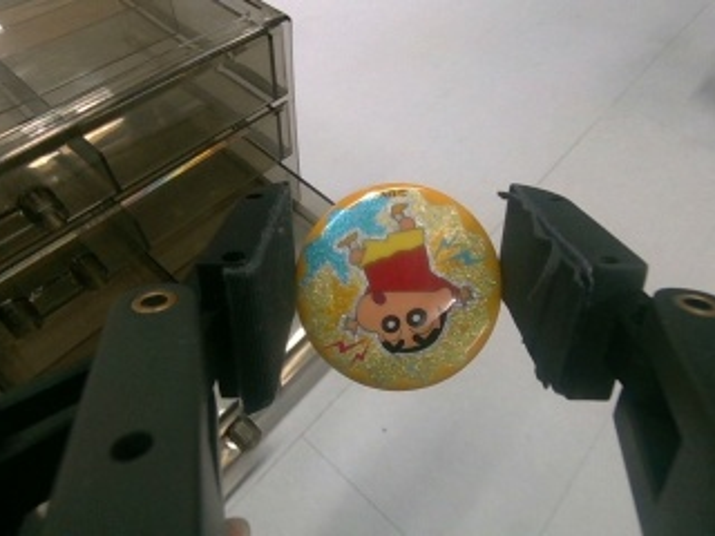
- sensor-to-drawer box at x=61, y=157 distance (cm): 14
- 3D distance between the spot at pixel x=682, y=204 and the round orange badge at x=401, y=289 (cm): 26
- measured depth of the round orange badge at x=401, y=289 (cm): 9
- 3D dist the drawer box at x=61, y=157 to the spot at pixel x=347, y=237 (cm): 10
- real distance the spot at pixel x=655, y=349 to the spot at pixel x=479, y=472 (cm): 14
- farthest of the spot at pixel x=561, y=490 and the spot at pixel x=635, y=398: spot at pixel x=561, y=490
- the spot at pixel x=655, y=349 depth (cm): 7
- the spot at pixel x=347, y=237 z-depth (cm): 10
